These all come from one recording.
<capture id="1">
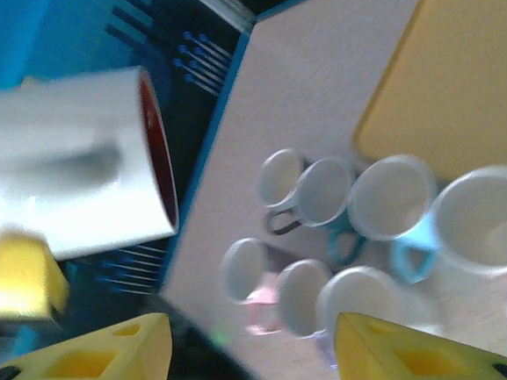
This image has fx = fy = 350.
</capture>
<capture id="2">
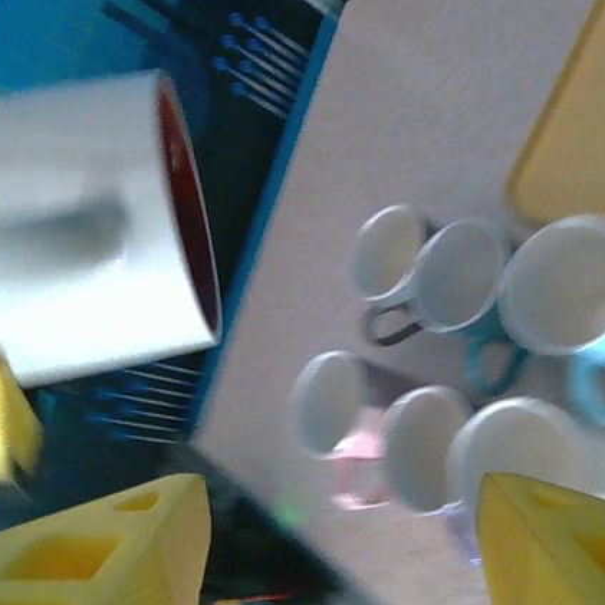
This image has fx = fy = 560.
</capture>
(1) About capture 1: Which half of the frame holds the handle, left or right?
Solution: Right
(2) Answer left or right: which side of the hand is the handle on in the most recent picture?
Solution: Right
